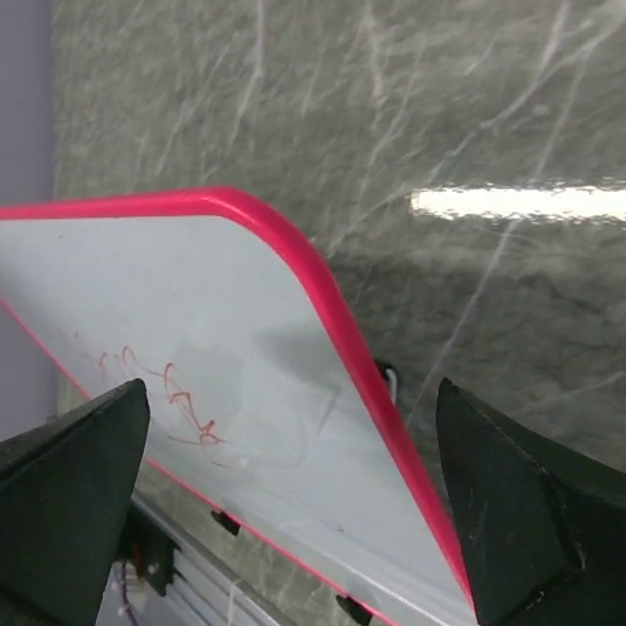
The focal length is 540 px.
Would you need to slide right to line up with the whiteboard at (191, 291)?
No.
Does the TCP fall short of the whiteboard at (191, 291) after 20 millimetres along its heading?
Yes.
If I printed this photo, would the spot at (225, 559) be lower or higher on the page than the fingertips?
Lower.
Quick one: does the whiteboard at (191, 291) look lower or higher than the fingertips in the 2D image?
Higher.
